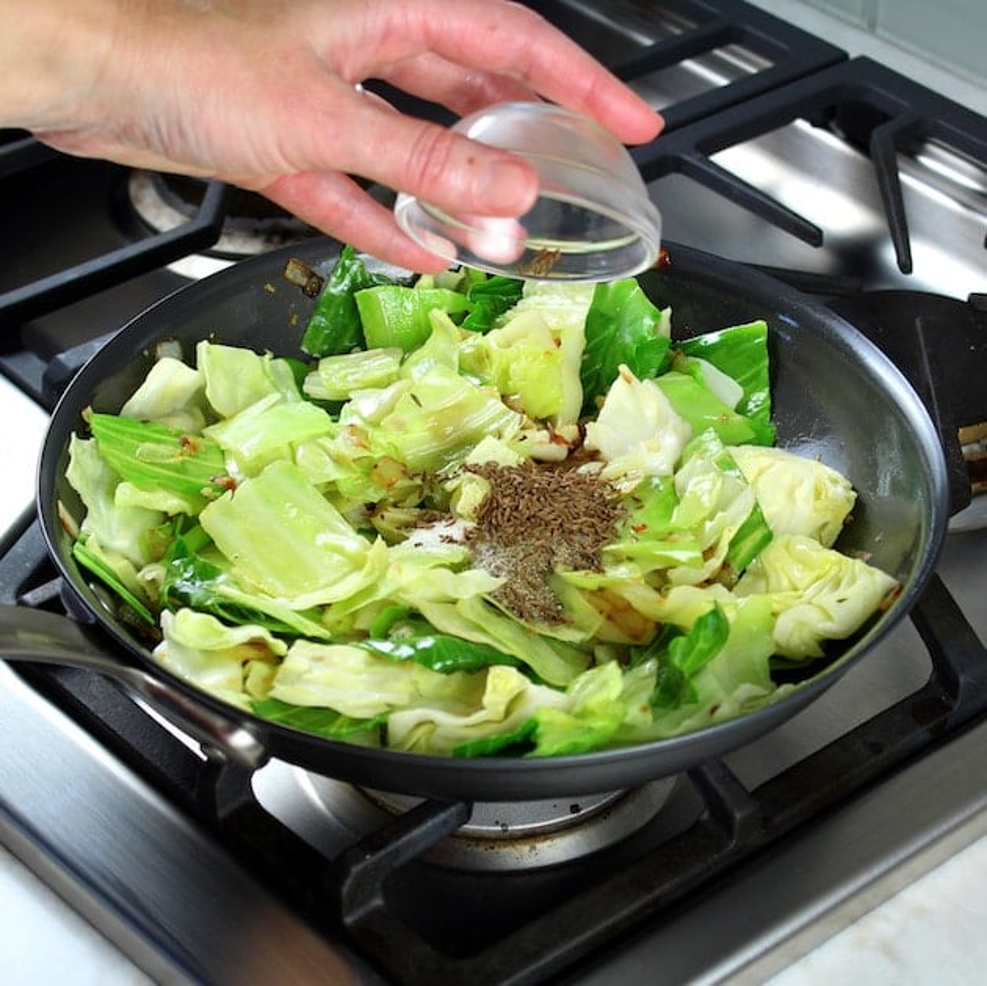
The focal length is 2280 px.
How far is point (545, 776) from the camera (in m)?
0.609
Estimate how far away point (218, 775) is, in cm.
67.1
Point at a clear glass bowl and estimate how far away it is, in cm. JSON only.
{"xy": [564, 209], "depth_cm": 68.2}
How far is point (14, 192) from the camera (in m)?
0.956
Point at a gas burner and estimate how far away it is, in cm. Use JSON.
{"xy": [483, 826], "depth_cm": 67.9}
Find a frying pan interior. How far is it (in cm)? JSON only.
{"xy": [702, 297], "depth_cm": 77.7}
